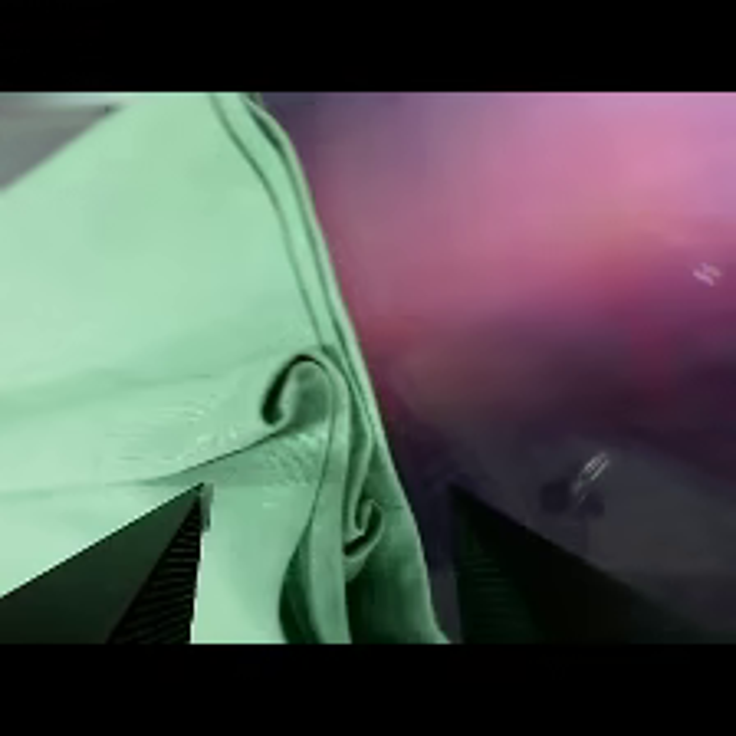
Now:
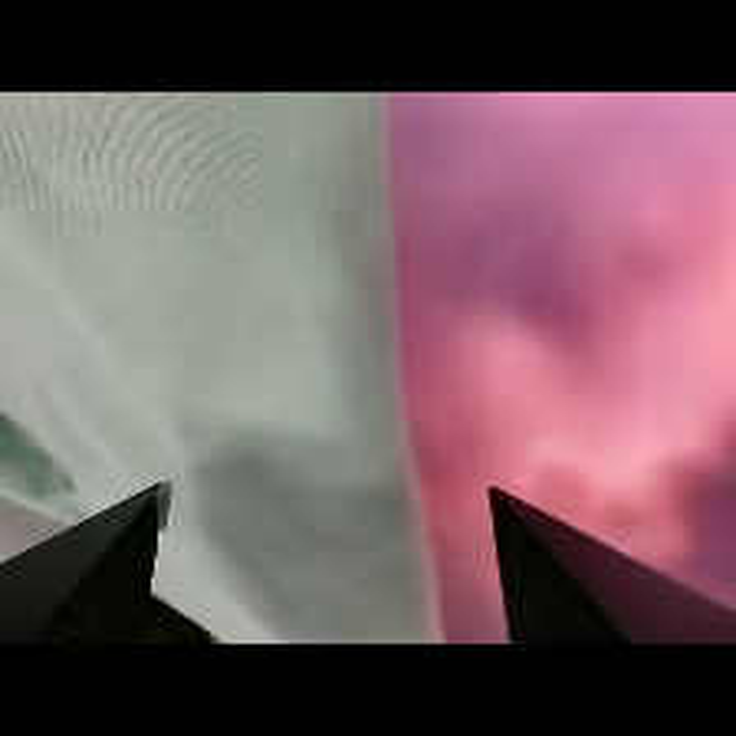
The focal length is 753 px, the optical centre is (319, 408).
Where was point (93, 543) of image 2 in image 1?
on the gripper
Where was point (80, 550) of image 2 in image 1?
on the gripper
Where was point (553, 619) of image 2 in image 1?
on the gripper
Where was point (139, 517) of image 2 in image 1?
on the gripper
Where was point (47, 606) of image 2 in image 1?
on the gripper
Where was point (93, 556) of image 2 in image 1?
on the gripper
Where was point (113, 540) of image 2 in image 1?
on the gripper
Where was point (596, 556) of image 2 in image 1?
on the gripper
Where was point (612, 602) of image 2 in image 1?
on the gripper
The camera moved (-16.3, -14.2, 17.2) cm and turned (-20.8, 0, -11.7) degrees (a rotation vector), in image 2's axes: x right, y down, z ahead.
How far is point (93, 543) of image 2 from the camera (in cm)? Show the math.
Match in image 1: it moves with the camera, so can't triangulate
Estimated depth ≈ 13.2 cm
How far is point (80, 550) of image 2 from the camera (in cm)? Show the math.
Match in image 1: it moves with the camera, so can't triangulate
Estimated depth ≈ 12.8 cm
